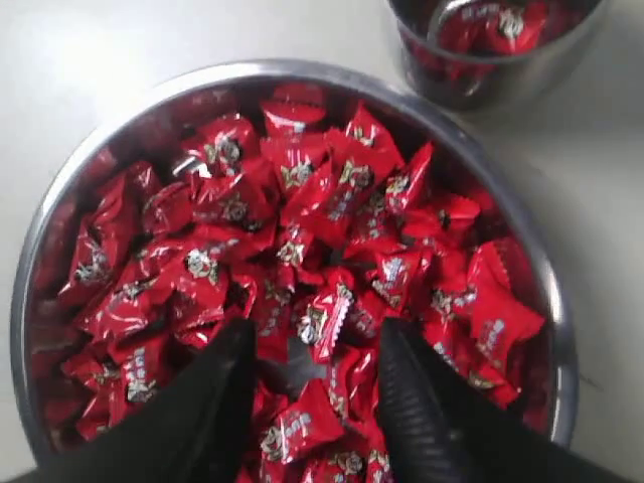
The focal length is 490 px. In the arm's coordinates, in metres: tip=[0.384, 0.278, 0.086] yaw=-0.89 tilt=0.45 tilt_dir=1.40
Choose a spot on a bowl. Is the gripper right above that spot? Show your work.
Bowl: pixel (142, 131)
Going straight down, the gripper lands at: (379, 295)
Error right in the picture ≈ -0.107 m
Error up in the picture ≈ 0.068 m
Picture right, in the arm's axes = (cos(yaw), sin(yaw)) = (cos(-0.89), sin(-0.89)) = (0.629, -0.777)
Picture up, in the arm's axes = (-sin(yaw), cos(yaw)) = (0.777, 0.629)
Move = error right × picture right + error up × picture up = -0.107 × (0.629, -0.777) + 0.068 × (0.777, 0.629) = (-0.014, 0.126) m
Target = tip + move = (0.384, 0.278) + (-0.014, 0.126) = (0.370, 0.404) m
Distance to move = √((-0.014)² + 0.126²) = 0.127 m
Lined up (within 0.02 m)? 0.127 ≥ 0.02, so no
